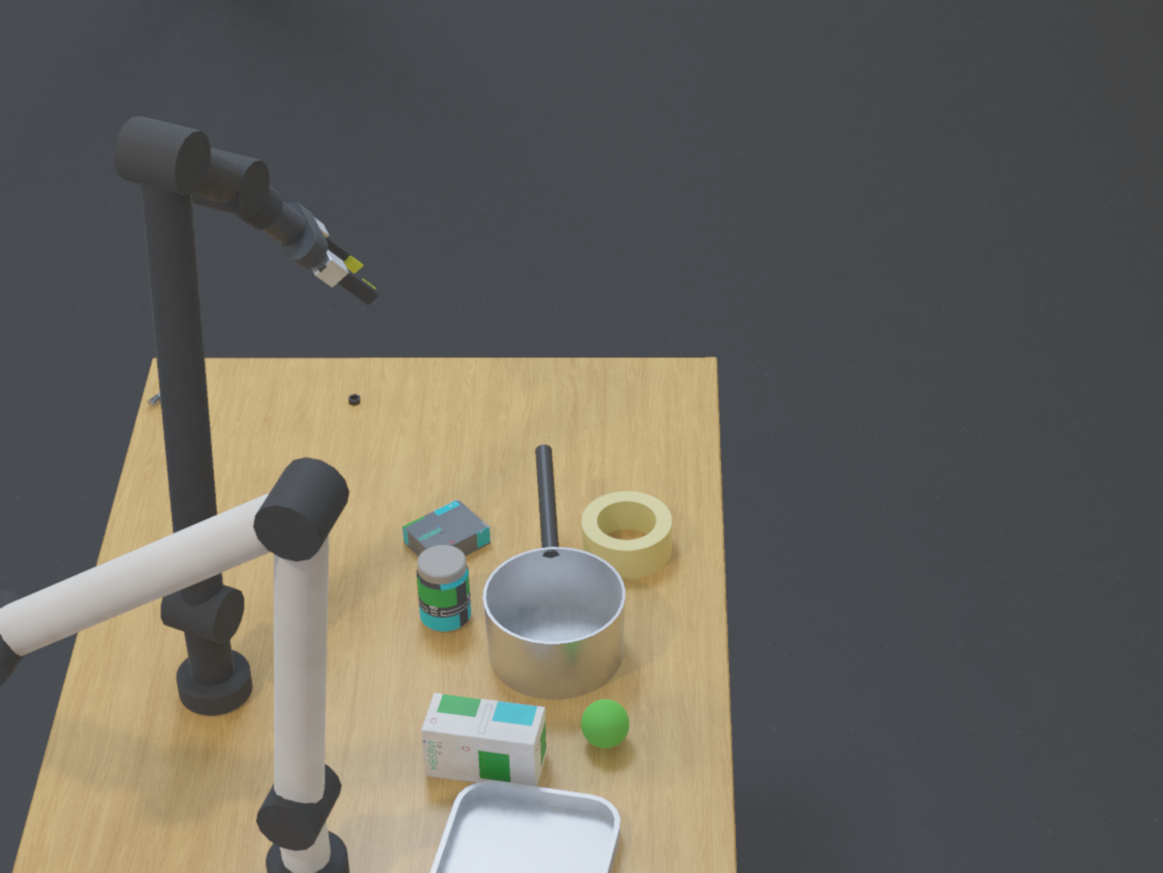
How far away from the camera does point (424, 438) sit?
319.0 cm

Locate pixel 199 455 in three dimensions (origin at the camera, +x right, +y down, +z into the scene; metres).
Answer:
(-0.422, 0.021, 2.587)

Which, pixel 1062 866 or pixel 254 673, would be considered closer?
pixel 254 673

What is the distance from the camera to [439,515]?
118.88 inches

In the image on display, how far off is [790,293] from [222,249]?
3.891 feet

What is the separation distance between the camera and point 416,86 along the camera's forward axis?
5400 millimetres

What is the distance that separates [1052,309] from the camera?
4672mm

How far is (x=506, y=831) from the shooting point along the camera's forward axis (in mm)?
2632

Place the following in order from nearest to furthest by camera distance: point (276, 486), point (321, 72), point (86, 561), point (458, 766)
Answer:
point (276, 486) → point (458, 766) → point (86, 561) → point (321, 72)

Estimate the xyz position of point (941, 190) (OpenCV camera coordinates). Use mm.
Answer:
(771, -526, 5019)

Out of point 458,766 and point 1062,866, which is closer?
point 458,766

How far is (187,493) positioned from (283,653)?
34.4 centimetres

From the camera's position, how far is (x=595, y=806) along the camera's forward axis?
2.65m

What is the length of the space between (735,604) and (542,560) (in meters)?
1.19

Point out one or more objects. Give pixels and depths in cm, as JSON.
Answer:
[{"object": "pot", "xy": [554, 611], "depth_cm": 291.2}, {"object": "jar", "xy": [443, 588], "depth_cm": 284.2}]

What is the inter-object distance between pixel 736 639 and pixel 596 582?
1.11m

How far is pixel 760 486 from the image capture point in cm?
426.2

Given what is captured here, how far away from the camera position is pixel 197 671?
276.7cm
